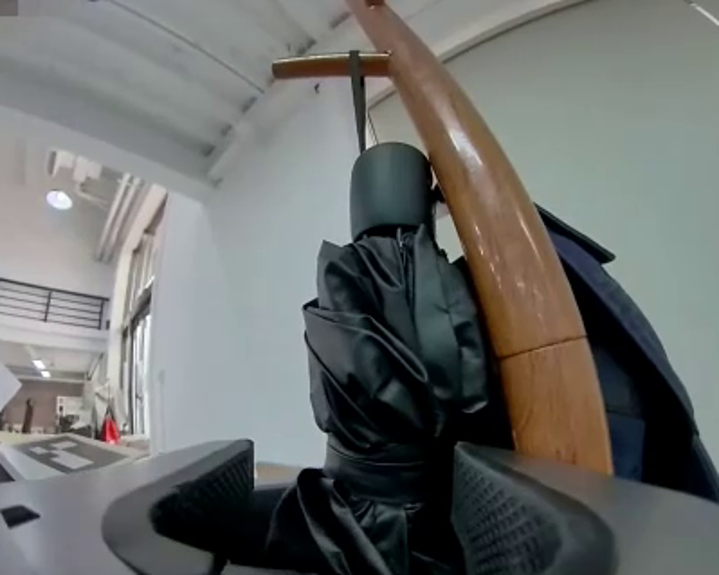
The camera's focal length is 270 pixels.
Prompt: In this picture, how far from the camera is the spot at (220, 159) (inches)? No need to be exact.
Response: About 60 in.

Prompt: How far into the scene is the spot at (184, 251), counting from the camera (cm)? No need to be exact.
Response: Looks like 188 cm.

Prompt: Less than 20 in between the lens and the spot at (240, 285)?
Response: No.

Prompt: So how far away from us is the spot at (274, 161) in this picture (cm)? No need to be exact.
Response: Its depth is about 132 cm.

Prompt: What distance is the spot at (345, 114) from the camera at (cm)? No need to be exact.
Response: Close to 109 cm.

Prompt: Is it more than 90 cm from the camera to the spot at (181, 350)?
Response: Yes.

